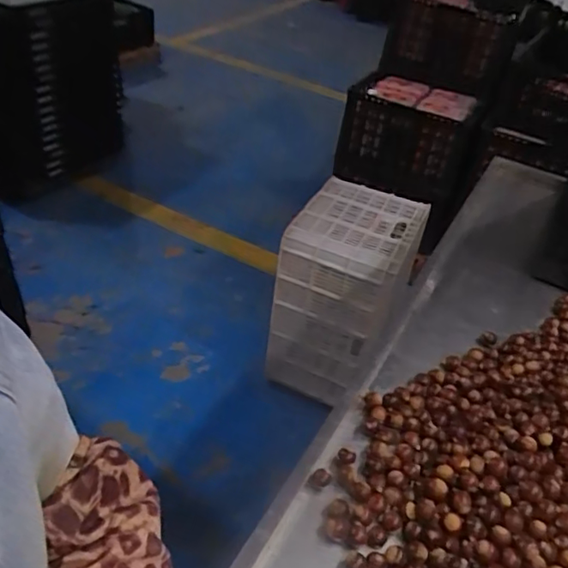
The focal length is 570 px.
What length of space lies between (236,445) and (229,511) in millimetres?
174

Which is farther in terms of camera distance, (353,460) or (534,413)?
(534,413)

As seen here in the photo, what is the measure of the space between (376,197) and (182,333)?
752mm

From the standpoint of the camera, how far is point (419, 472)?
654 millimetres

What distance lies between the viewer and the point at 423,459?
66.7cm

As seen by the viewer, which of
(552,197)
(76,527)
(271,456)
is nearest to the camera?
(76,527)

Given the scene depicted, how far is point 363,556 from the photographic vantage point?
1.882ft

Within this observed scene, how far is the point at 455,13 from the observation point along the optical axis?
66.34 inches

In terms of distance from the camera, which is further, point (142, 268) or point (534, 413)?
point (142, 268)

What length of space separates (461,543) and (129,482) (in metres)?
0.377

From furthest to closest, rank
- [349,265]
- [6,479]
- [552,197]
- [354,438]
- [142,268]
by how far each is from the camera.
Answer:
[142,268]
[349,265]
[552,197]
[354,438]
[6,479]

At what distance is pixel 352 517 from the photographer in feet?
1.989

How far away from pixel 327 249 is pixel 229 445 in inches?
24.67

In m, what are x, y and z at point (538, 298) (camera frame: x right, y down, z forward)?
(0.431, 0.024, 0.959)

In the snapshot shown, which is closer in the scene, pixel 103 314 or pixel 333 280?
pixel 333 280

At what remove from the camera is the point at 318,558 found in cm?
58.8

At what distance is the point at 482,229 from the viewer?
110.2cm

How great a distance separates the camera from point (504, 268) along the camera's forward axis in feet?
3.402

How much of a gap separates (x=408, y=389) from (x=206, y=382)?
107.7cm

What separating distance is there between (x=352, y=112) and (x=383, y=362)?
136.0cm

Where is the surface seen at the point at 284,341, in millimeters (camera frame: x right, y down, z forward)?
(1, 162, 1607)

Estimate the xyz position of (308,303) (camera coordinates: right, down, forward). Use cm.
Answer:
(6.5, 5.1, 150.1)

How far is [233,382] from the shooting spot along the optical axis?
68.13 inches
